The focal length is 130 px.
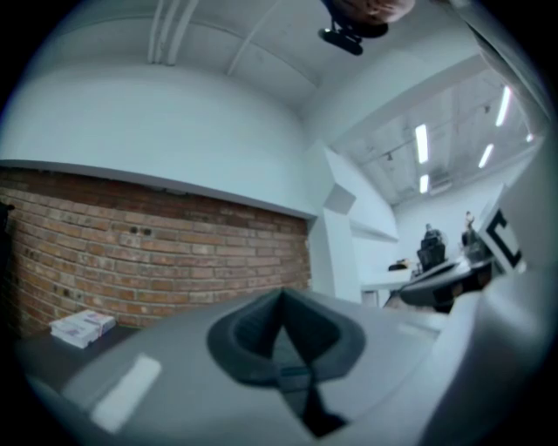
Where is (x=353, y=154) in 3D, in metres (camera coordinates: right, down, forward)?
(1.488, -1.363, 2.242)

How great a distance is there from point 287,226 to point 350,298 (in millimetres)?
747

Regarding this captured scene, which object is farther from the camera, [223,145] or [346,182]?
[346,182]

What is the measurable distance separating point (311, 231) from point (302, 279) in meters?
0.381

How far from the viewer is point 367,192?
2.134 meters

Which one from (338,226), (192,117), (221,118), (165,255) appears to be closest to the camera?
(165,255)

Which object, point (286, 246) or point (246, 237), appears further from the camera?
point (286, 246)

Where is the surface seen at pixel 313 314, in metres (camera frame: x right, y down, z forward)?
(0.020, 0.052, 0.064)

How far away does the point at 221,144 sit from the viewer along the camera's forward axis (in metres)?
0.676

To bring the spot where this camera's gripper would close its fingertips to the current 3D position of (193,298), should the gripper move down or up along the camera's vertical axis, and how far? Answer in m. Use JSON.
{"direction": "down", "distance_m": 0.300}

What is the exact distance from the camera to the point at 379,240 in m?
2.224

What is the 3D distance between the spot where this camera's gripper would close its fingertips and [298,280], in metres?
0.853

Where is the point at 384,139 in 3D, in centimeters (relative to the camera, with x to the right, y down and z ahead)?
(199.1, -156.3, 181.6)

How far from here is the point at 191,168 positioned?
0.536 meters

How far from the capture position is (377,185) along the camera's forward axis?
10.187ft

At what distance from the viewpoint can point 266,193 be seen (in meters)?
0.768

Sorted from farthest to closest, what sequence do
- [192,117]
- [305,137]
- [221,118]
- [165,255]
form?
[305,137], [221,118], [192,117], [165,255]

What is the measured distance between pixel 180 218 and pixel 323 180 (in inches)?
39.51

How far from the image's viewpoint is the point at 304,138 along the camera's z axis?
4.438ft

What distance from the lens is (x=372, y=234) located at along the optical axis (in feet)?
6.683

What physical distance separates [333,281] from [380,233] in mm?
2031

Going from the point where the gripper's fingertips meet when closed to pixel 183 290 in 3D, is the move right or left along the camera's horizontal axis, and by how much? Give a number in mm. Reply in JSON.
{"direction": "left", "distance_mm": 445}

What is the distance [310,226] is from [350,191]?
0.486 meters

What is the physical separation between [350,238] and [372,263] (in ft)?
3.571

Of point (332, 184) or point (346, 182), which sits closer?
point (332, 184)

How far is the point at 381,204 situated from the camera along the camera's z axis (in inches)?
105.99

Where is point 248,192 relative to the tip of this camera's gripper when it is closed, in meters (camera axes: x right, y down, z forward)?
(-0.177, -0.215, 0.584)
